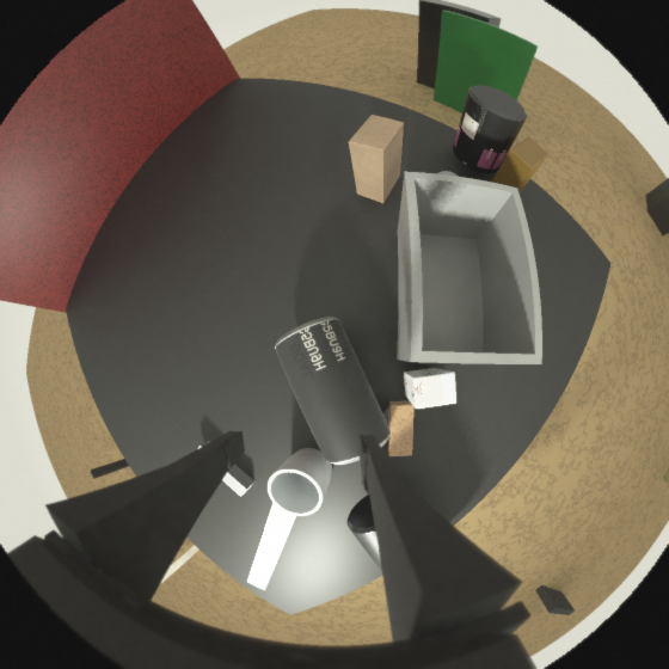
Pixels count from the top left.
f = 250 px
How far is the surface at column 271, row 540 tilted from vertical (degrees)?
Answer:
90°.
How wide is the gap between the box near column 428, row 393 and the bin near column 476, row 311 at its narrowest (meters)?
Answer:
0.008 meters.
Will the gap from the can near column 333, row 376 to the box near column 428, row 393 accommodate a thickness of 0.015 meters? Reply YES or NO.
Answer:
YES.
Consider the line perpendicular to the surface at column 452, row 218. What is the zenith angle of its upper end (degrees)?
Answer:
90°.
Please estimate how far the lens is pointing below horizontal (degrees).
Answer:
79°.
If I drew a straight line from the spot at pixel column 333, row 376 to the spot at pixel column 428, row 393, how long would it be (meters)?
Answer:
0.074 meters.
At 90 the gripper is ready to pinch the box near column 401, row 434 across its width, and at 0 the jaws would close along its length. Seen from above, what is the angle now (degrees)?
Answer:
89°.
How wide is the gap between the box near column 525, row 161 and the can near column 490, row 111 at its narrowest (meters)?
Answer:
0.012 meters.
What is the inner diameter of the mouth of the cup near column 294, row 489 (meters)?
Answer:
0.047 meters.
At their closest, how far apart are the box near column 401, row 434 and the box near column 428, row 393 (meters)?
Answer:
0.006 meters.
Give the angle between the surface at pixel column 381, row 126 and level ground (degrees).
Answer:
0°.
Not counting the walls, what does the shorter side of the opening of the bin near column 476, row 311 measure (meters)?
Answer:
0.086 meters.
